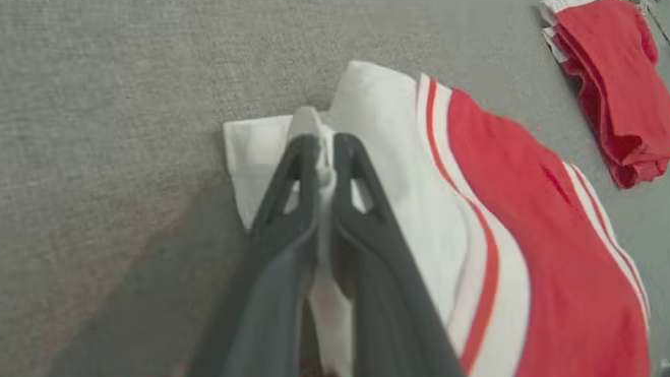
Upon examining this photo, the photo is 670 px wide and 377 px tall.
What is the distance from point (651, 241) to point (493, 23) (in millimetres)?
226

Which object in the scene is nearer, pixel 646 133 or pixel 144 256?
pixel 144 256

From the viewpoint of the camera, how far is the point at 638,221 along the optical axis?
41.7cm

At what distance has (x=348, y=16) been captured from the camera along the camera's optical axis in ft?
0.765

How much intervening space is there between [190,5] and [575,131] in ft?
1.048

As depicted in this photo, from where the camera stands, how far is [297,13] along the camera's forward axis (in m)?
0.209

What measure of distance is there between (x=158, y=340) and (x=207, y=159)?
2.17 inches

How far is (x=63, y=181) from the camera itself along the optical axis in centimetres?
12.9

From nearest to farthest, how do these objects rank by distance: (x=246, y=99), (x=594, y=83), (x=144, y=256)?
(x=144, y=256) → (x=246, y=99) → (x=594, y=83)

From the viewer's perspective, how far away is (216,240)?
155 mm

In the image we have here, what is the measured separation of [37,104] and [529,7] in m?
0.392

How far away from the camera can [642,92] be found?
0.416 metres

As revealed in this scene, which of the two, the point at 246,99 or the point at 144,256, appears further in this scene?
the point at 246,99

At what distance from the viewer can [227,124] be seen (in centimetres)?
16.6

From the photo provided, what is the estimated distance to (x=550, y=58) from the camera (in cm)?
39.9

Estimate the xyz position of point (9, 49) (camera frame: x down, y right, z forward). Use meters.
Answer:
(-0.037, -0.088, 0.127)

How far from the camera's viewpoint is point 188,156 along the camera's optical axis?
0.506 ft

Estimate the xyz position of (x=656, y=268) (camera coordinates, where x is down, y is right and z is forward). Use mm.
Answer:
(62, 252, 409)

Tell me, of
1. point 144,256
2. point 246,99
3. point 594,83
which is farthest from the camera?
point 594,83

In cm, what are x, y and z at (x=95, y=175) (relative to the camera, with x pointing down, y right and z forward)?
(-0.3, -6.5, 13.4)

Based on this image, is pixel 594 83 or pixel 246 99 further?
pixel 594 83

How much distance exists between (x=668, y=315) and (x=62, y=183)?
16.91 inches

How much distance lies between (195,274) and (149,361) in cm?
2.5
